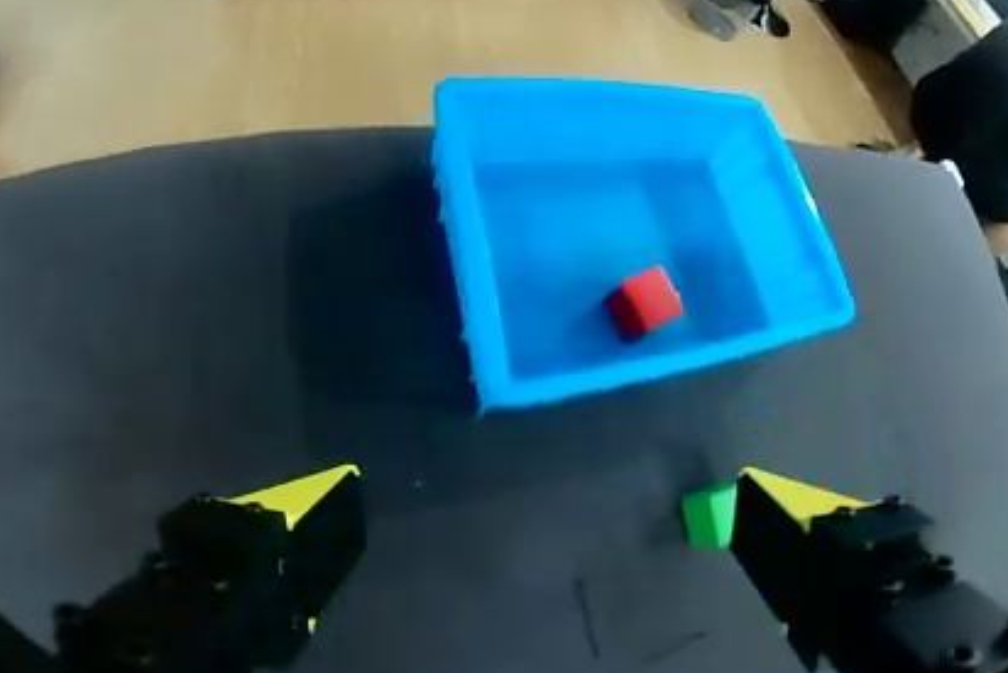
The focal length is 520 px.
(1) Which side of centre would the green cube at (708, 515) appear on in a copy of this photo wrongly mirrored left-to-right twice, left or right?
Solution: right
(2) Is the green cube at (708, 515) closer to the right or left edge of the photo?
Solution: right
